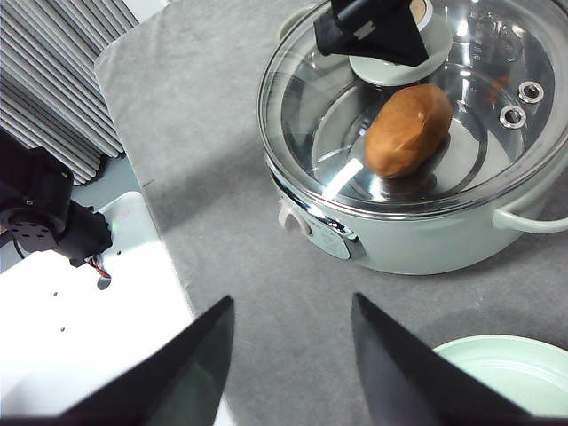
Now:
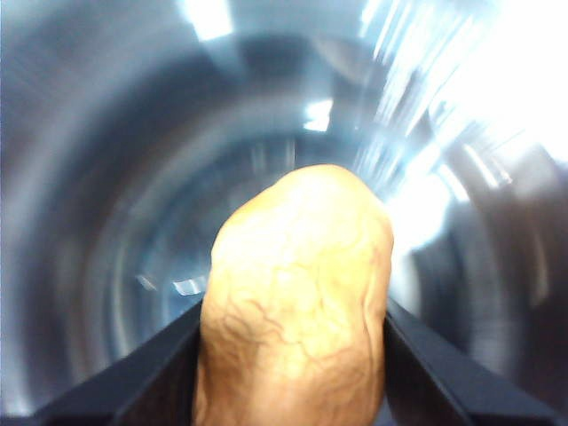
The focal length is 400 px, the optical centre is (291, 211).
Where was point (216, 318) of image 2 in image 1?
moved
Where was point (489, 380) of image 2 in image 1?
on the gripper
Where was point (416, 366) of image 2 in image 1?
on the gripper
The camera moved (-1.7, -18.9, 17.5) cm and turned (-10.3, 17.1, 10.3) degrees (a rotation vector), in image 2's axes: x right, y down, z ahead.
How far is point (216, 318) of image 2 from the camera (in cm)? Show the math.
Match in image 1: it moved, so can't triangulate
Estimated depth ~ 8.9 cm
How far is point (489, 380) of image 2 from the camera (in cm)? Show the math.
Match in image 1: it moves with the camera, so can't triangulate
Estimated depth ~ 7.8 cm
